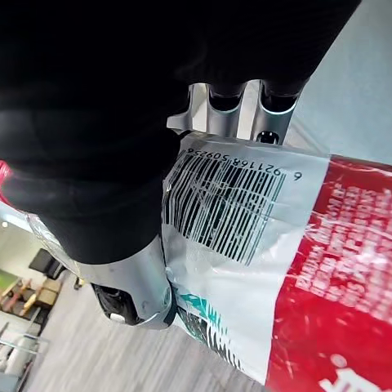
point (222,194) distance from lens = 7.6 centimetres.
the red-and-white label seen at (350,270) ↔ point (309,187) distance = 2.3 centimetres.
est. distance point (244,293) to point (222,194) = 2.9 centimetres.
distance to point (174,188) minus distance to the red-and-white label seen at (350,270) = 2.1 centimetres.
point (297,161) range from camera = 7.5 centimetres.
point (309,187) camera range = 7.2 centimetres.
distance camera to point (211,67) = 6.7 centimetres.
